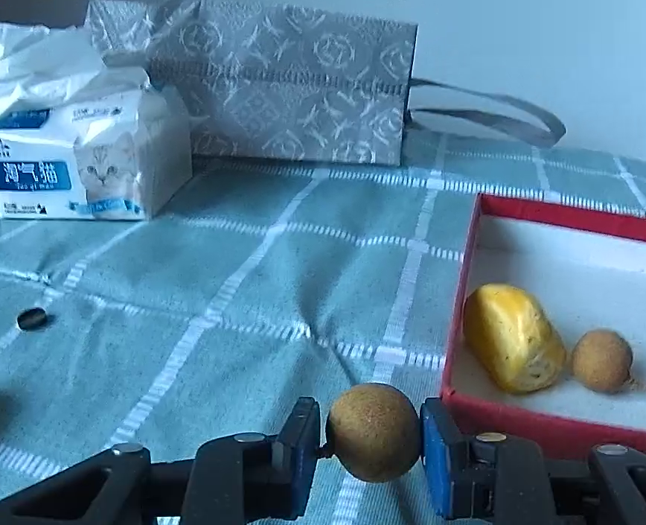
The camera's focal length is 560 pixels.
For the log: distance between the surface at column 347, row 107 and the surface at column 331, row 267 in cm? Approx. 18.5 cm.
How far away does the surface at column 275, row 68 sit from the point where this was shot in cm? Approx. 43.2 cm.
What is the direct line distance between the surface at column 275, row 68 and the surface at column 267, row 12 in cm? Approx. 4.7 cm.
Depth estimate for the surface at column 331, row 267, please. Measure in cm. Approx. 30.3 cm.
I'd like the distance from the camera to the surface at column 478, row 40. Measure in cm. Approx. 65.3 cm.
Of the surface at column 173, row 487 and the surface at column 113, row 46, which is a longer way from the camera? The surface at column 113, row 46.
how far between the surface at column 478, row 40 and the surface at column 113, row 46
Measure in cm. Approx. 44.9 cm.
I need to know if the surface at column 347, row 107 is closer than 64 cm to the camera. Yes or no? Yes.
